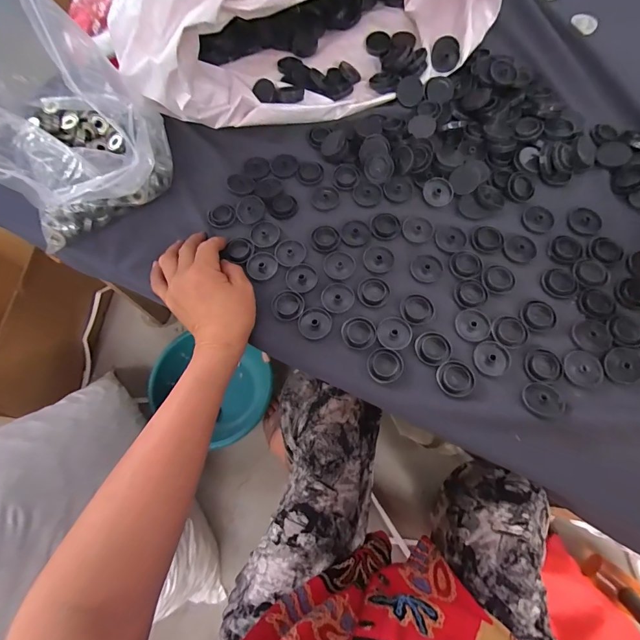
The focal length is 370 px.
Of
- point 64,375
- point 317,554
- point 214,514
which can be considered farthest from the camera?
point 64,375

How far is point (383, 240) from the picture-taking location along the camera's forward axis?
41.1 cm

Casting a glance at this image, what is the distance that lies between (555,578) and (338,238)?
66.7 centimetres

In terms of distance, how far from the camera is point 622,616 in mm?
635

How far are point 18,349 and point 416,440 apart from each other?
805mm

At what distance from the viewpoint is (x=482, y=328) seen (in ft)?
1.21

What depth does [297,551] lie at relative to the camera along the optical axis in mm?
385

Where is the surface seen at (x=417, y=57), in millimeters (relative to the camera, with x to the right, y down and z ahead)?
(125, -336, 481)

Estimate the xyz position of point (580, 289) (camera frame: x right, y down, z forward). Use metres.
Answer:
(0.263, -0.030, 0.378)

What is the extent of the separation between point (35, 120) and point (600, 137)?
26.73 inches

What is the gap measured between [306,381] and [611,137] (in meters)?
0.46

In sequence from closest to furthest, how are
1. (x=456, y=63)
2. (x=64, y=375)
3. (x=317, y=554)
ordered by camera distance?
(x=317, y=554) → (x=456, y=63) → (x=64, y=375)

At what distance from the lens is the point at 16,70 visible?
1.317 ft

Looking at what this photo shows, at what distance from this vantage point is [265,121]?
44.3 centimetres

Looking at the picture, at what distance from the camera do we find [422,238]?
40.9 cm

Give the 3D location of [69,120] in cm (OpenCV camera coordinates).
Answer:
(-30.1, -24.0, 44.4)

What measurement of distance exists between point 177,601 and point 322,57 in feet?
2.89

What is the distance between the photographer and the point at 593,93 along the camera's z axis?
1.538ft

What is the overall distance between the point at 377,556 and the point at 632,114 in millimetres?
605

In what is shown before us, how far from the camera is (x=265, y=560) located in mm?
395

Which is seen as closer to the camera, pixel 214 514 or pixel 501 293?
pixel 501 293

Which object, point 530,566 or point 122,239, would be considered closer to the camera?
point 530,566

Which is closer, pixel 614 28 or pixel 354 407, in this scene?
pixel 354 407
